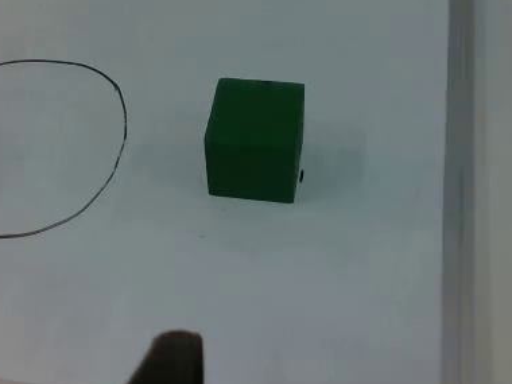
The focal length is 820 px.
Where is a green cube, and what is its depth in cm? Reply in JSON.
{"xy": [253, 138], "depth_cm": 42.7}
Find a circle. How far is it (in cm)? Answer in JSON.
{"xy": [7, 151], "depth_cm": 50.2}
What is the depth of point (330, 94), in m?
0.516
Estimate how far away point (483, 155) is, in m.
0.482
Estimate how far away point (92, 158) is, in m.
0.494
